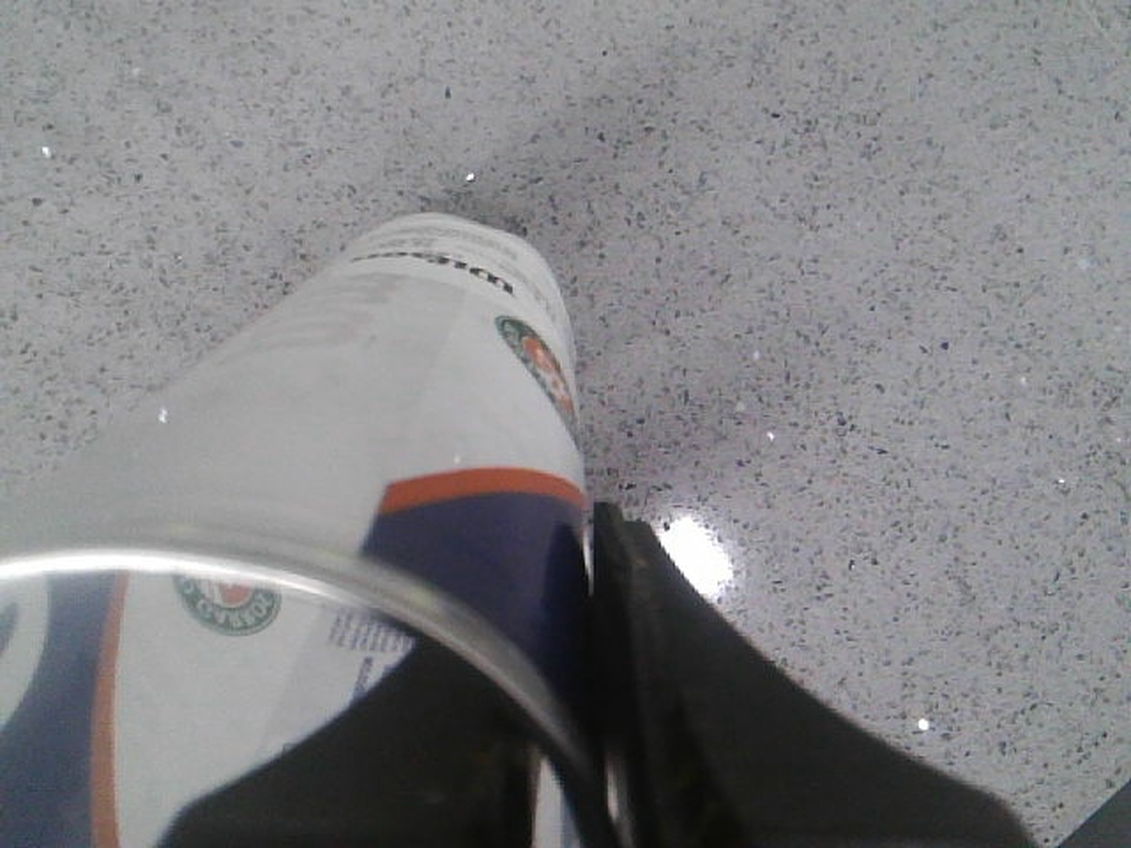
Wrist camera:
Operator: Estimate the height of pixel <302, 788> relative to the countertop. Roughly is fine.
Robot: 22 centimeters
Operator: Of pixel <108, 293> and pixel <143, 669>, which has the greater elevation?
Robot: Pixel <143, 669>
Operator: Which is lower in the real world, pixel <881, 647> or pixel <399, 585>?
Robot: Pixel <881, 647>
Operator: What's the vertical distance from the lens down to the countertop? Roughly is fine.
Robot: 28 centimeters
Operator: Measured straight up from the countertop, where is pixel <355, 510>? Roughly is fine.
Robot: 19 centimeters
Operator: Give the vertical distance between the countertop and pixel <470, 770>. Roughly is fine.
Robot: 22 centimeters
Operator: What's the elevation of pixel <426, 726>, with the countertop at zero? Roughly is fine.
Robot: 21 centimeters
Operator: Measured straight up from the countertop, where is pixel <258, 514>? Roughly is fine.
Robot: 20 centimeters
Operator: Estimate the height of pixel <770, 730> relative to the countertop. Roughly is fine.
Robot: 21 centimeters
